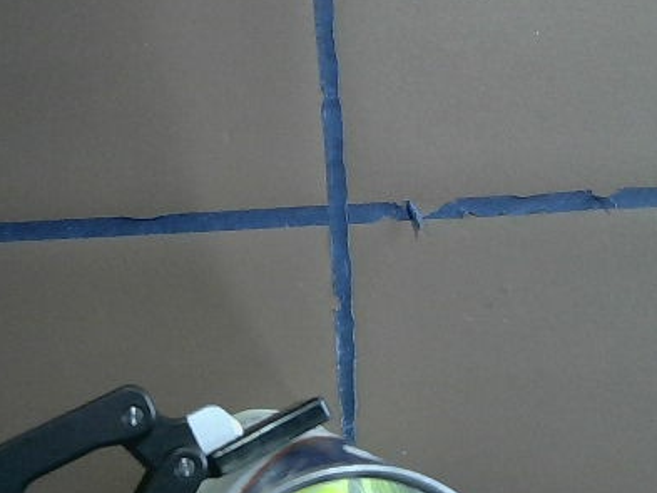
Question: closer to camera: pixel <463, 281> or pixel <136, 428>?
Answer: Looking at pixel <463, 281> and pixel <136, 428>, what sits nearer the lens is pixel <136, 428>.

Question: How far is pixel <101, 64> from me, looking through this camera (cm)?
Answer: Along the camera's viewing axis, pixel <101, 64> is 39.1 centimetres out.

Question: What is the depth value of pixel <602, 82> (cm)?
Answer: Along the camera's viewing axis, pixel <602, 82> is 40.1 centimetres out.

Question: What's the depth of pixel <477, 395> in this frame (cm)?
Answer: The camera sees pixel <477, 395> at a depth of 38.3 centimetres.

